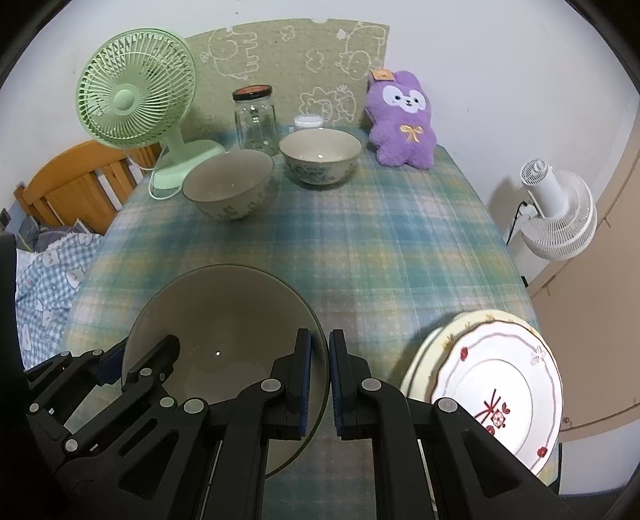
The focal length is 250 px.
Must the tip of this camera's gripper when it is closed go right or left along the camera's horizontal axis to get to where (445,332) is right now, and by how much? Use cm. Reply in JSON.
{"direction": "right", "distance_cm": 11.5}

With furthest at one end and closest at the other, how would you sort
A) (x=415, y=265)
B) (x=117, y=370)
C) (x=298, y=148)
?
(x=298, y=148) > (x=415, y=265) > (x=117, y=370)

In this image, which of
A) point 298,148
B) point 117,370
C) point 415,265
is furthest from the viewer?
point 298,148

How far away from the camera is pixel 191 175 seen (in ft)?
0.971

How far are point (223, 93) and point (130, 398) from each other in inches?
23.06

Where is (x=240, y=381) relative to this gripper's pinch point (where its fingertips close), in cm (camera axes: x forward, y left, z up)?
(2.7, 5.6, -3.9)

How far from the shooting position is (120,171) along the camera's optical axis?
0.502 m

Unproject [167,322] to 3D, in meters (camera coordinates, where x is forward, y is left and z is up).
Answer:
(0.140, 0.100, -0.032)

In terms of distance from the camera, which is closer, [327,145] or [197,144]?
[327,145]

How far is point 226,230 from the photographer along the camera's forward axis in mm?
326

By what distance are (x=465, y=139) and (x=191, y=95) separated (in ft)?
2.061

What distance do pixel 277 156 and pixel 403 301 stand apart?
1.179 ft

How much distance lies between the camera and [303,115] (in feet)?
1.309

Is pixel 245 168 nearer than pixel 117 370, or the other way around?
pixel 117 370

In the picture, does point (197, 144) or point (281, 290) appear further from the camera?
point (197, 144)

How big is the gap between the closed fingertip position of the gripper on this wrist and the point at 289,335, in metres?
0.019

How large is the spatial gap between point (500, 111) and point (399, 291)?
0.594m

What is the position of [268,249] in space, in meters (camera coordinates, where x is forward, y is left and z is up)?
(0.306, 0.063, 0.032)

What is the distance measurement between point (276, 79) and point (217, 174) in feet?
0.938

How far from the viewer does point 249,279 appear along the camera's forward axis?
14.3cm

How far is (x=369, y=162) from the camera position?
42.8 centimetres

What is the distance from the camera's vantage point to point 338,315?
0.257 metres

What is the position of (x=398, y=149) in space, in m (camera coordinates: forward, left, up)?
(0.392, -0.147, 0.229)

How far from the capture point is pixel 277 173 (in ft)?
1.324

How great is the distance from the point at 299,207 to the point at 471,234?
0.271 metres

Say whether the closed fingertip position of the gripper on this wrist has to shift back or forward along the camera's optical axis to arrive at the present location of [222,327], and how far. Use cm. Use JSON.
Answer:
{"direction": "forward", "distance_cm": 3.1}

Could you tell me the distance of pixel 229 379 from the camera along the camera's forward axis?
156 mm
